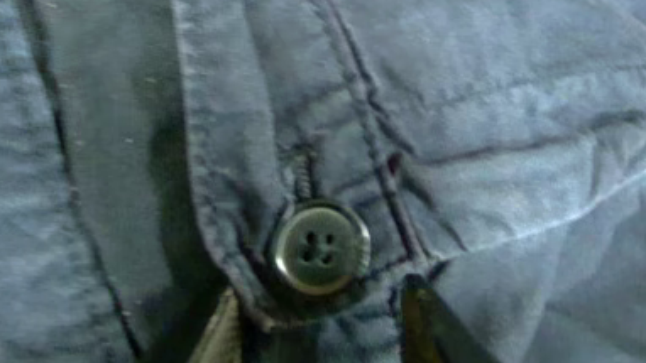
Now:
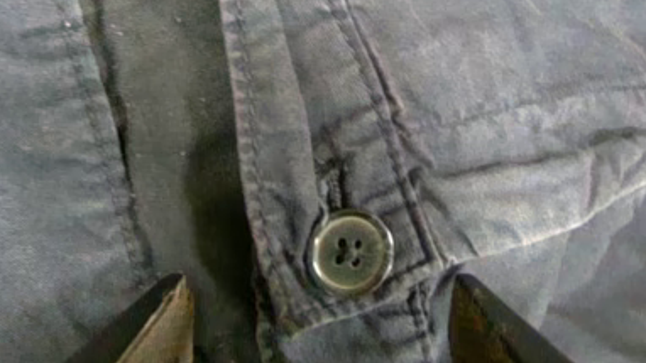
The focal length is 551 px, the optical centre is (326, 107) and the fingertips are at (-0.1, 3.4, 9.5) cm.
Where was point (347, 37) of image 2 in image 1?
[315, 8]
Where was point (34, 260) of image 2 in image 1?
out of view
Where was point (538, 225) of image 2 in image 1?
[534, 216]
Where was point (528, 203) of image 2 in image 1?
[522, 192]
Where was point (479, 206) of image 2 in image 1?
[467, 196]
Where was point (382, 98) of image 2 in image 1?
[356, 75]
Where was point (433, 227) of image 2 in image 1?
[415, 219]
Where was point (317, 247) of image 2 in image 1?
[282, 242]
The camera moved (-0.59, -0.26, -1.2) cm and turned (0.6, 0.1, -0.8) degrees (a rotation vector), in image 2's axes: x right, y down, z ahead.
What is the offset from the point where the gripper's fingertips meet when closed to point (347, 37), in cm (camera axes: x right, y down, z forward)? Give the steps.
Same point in image 1: (315, 8)
Lens distortion: small
With the camera's turn undone = (315, 8) rotated by (-0.6, -0.1, 0.8) degrees = (315, 14)
Parallax in x = 315 - 347 = -32 px
Pixels from centre = 315 - 326 = -11 px
Depth = (focal length * move right - pixels from centre * move ahead) / parallax = (551 * (-0.59) - (-11) * (-1.2)) / (-32) = (-325.09 - 13.2) / (-32) = -338.29 / (-32) = 10.6 cm
Right of the camera = (x - centre x) * depth / focal length = (347 - 326) * 10.6 / 551 = 0.4 cm
Down from the camera = (y - centre y) * depth / focal length = (37 - 107) * 10.6 / 551 = -1.3 cm
From the fingertips = (right, down, depth) - fingertips = (0.4, -1.3, 10.6) - (-0.1, 3.4, 9.5) = (0.5, -4.7, 1.1) cm
If I closed now, would that point be between the fingertips? no
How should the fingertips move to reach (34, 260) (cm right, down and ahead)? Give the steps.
Same point in image 1: out of view, so can't triangulate
Depth ≈ 8.7 cm
Right of the camera = (x - centre x) * depth / focal length = (34 - 326) * 8.7 / 551 = -4.6 cm
Down from the camera = (y - centre y) * depth / focal length = (260 - 107) * 8.7 / 551 = 2.4 cm
From the fingertips = (right, down, depth) - fingertips = (-4.6, 2.4, 8.7) - (-0.1, 3.4, 9.5) = (-4.5, -1.0, -0.8) cm
If I closed now, would that point be between the fingertips? maybe
